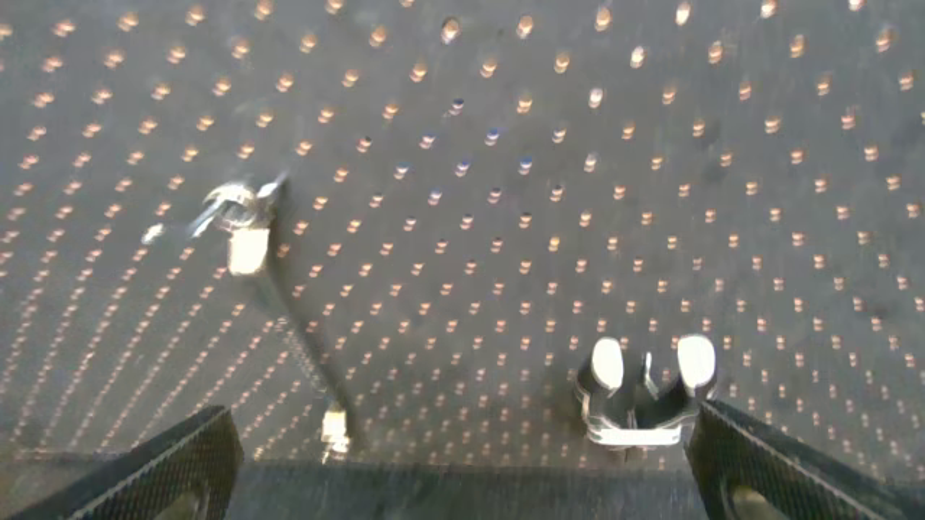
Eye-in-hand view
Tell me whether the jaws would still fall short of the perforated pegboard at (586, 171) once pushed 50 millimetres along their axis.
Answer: Yes
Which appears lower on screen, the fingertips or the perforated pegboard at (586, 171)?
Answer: The fingertips
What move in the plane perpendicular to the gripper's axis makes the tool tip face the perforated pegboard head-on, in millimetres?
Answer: 46 millimetres right / 23 millimetres up
